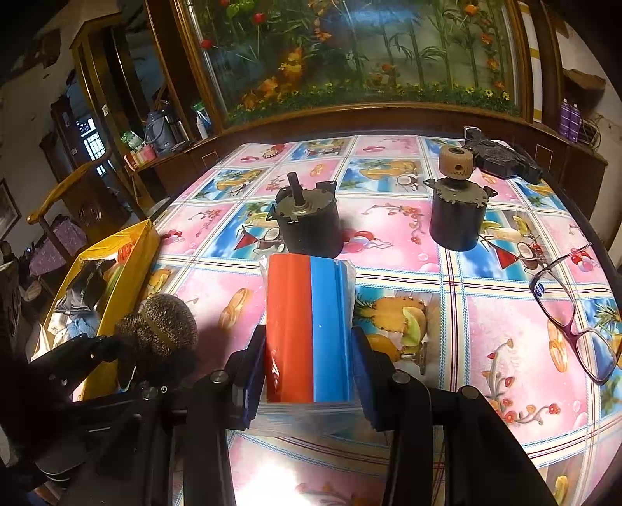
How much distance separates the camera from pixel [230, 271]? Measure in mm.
261 millimetres
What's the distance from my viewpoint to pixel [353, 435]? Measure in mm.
123 millimetres
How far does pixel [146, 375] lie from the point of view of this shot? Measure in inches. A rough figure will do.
5 inches
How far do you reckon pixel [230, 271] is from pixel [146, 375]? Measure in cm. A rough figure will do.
16 centimetres
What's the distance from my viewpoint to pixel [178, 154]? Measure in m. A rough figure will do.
1.28 metres
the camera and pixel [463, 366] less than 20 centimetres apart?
yes
